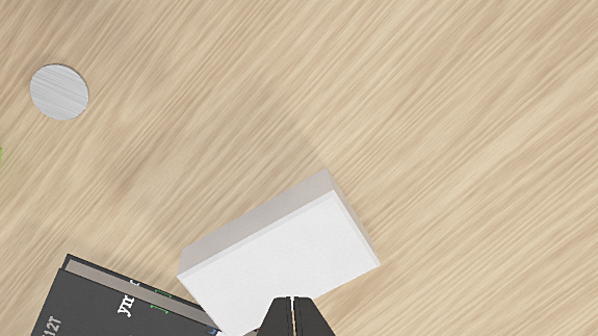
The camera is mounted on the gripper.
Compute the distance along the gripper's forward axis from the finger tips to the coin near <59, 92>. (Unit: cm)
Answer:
3.5
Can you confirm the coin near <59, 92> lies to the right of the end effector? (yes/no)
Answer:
No
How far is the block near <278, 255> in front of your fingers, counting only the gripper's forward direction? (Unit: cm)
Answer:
1.7
